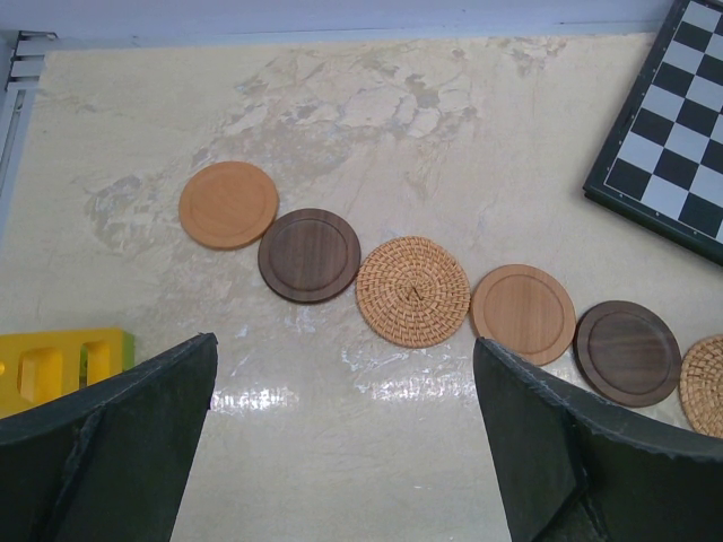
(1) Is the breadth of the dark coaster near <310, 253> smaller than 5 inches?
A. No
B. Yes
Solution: B
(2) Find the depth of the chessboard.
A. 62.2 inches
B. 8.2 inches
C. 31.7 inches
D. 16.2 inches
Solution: D
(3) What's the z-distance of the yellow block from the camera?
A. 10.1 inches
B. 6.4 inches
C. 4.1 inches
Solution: A
